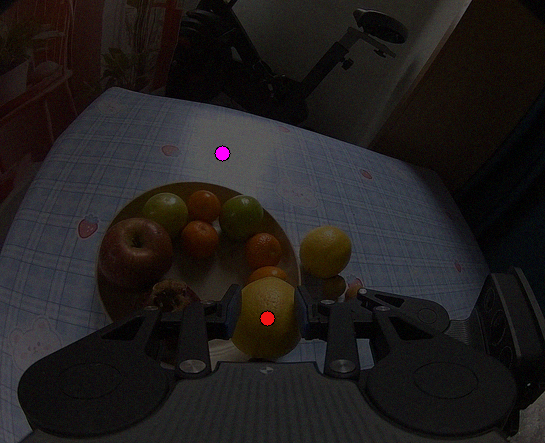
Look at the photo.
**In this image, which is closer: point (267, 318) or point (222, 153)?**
Point (267, 318).

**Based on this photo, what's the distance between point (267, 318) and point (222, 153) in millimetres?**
Around 277 mm.

